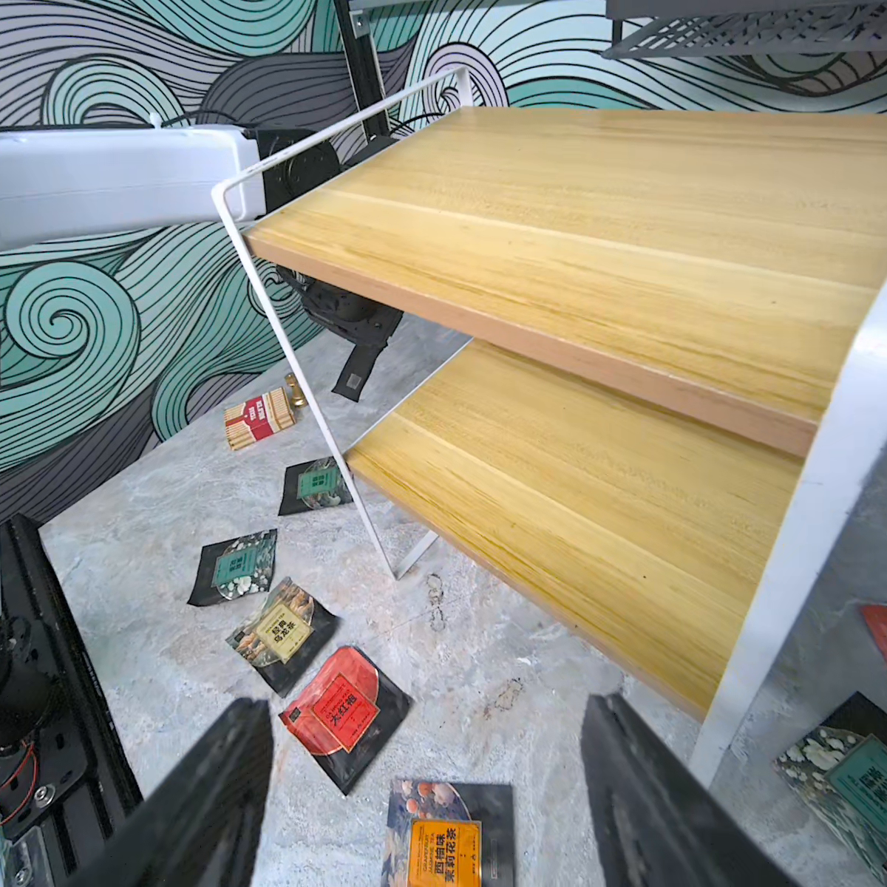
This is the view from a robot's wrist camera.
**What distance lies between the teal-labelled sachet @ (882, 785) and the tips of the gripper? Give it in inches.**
The fingertips are 15.8 in from the teal-labelled sachet @ (882, 785).

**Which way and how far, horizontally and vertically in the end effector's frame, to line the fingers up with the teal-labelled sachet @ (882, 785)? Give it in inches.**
Aligning the claw with the teal-labelled sachet @ (882, 785) in the tool frame takes 11.6 in to the right and 9.4 in down.

